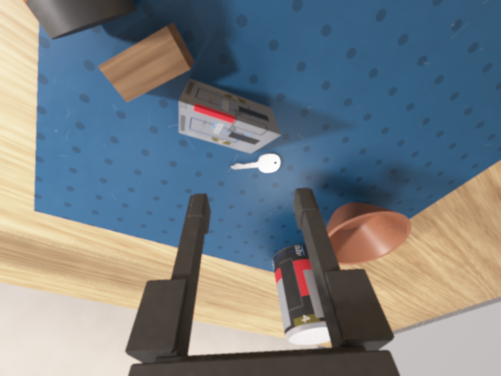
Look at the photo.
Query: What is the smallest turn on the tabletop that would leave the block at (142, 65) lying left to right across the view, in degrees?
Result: About 23 degrees.
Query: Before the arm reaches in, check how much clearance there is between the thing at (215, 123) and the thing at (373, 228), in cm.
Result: About 12.2cm.
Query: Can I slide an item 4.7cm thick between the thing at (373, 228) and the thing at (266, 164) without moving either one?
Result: Yes.
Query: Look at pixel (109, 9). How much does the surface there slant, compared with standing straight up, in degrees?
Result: About 42 degrees.
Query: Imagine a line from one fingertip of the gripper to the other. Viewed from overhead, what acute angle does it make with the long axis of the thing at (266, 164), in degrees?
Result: About 1 degree.
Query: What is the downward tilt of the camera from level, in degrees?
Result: About 49 degrees.
